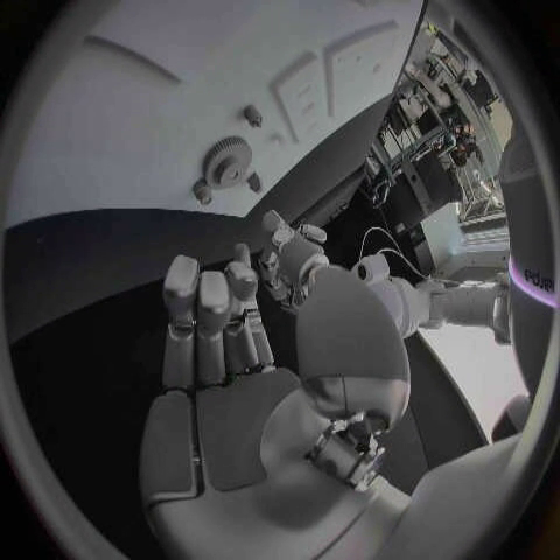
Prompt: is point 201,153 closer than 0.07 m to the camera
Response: No

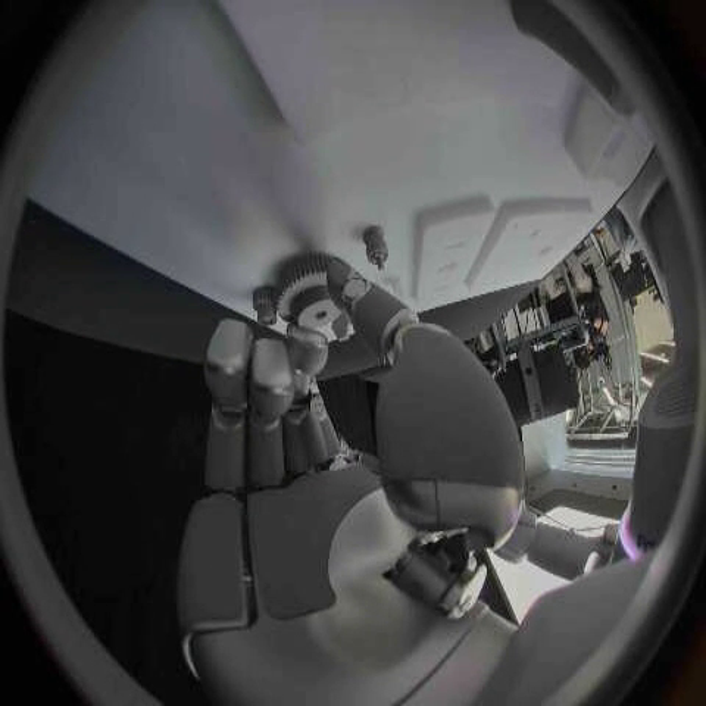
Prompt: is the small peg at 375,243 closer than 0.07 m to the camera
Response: No

